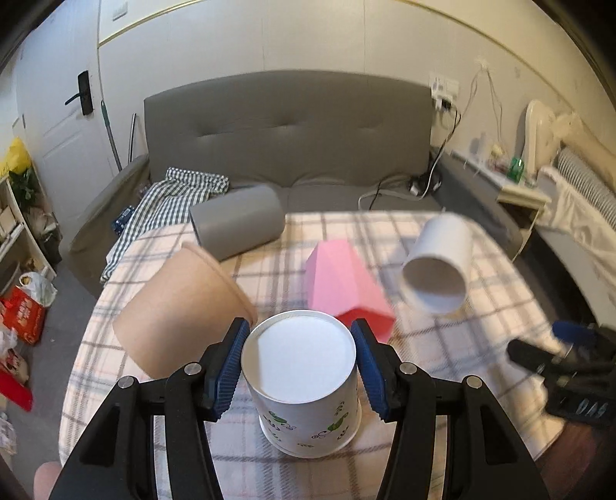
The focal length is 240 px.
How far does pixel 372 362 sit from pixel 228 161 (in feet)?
2.905

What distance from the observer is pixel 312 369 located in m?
0.091

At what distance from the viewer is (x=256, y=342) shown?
3.97 inches

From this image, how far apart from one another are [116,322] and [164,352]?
46 millimetres

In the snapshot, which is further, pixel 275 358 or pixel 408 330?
pixel 408 330

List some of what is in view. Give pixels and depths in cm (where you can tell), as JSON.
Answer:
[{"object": "pink faceted cup", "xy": [347, 289], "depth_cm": 15.7}, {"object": "plaid tablecloth", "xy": [443, 346], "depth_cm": 18.2}, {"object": "white cup", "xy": [439, 265]}, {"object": "grey cup", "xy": [237, 219], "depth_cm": 23.9}, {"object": "brown paper cup", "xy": [181, 308], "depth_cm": 13.4}]

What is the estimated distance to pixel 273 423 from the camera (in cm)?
9.6

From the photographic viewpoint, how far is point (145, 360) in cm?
11.5

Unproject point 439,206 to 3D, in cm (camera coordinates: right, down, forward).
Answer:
(52.8, -21.3, 76.4)

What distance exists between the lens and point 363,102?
0.683 m

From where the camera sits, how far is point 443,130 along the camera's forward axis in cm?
81.9

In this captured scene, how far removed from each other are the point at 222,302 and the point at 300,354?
0.072 m

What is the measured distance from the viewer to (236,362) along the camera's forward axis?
0.297 ft

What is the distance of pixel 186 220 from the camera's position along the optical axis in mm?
610

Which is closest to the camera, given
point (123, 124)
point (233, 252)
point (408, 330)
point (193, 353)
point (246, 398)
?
point (193, 353)

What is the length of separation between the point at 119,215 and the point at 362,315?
0.868 metres

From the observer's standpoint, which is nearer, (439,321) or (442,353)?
(442,353)

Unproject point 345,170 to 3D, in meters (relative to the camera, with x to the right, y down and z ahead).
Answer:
(0.171, -0.347, 0.832)
